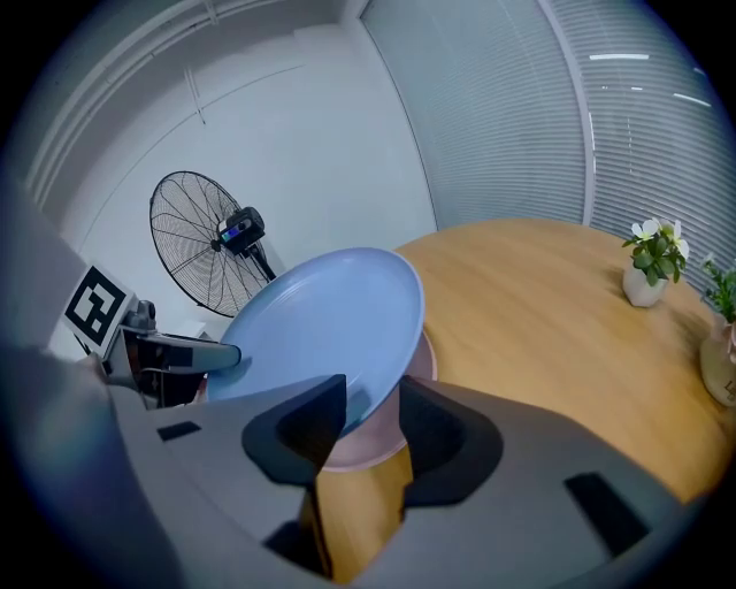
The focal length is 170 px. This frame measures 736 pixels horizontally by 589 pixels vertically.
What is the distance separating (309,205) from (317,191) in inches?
4.61

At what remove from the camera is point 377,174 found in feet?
3.748

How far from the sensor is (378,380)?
118 millimetres

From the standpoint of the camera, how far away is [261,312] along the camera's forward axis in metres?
0.205

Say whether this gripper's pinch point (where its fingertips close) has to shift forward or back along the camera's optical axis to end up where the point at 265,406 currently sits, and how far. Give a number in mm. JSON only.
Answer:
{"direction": "back", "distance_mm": 52}

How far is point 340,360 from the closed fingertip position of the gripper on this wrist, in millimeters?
40

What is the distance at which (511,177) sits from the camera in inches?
25.18

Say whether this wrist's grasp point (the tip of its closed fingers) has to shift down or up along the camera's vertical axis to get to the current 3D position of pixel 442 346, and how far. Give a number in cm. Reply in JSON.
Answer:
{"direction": "down", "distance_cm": 2.9}

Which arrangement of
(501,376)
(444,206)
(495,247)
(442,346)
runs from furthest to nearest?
(444,206) > (495,247) > (442,346) > (501,376)

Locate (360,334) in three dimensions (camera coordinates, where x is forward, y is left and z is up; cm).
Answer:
(14.6, 0.9, -3.6)

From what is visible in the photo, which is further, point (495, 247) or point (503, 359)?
point (495, 247)

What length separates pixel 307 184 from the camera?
109.4 cm

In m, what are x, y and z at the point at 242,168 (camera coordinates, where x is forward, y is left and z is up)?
(0.927, 0.933, 0.892)

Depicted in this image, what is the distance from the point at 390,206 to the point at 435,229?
45.5cm

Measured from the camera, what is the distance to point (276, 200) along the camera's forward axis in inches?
43.38

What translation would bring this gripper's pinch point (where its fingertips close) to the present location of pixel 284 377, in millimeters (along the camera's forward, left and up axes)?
(39, 75, -28)

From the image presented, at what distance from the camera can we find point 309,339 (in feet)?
0.533

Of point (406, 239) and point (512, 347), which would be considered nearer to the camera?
point (512, 347)

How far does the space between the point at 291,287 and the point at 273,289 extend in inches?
1.08

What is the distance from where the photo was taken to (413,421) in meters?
0.078

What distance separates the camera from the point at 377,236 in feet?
4.564

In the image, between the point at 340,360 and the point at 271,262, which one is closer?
the point at 340,360

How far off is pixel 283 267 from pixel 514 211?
164.3 centimetres

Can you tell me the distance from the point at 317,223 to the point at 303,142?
607mm

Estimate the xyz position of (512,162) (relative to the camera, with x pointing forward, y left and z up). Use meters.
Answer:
(0.587, -0.682, 0.627)

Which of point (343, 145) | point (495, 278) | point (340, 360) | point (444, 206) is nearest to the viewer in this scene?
point (340, 360)

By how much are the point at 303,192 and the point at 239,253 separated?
0.693 m
